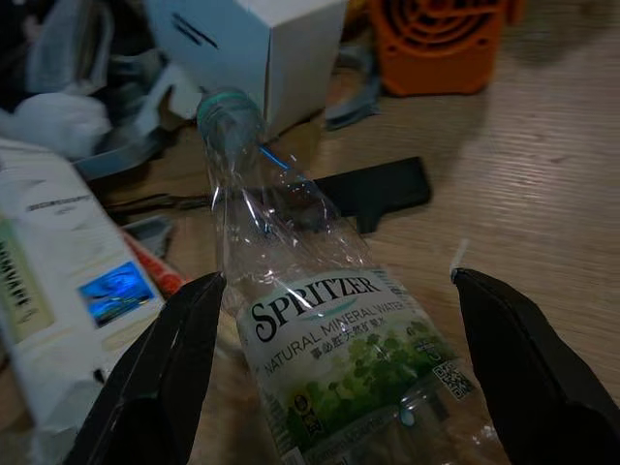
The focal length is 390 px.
Q: How much further from the lens than the surface at (499, 295) is the surface at (416, 186), in centimeters?
A: 8.2
Q: How much further from the lens than the surface at (484, 391) is the surface at (480, 68), in centimeters?
A: 9.3
Q: How much further from the lens than the surface at (256, 271) is the surface at (337, 75), in centimeters?
A: 9.0
Q: Distance, the surface at (416, 186) to the surface at (484, 391), in centimeters?
A: 9.7
Q: What depth does the camera see the surface at (510, 288) at, in centimeters?
A: 8.8
Q: What's the straight distance from the surface at (337, 75) over to the surface at (510, 288), in centimeters?
A: 16.1
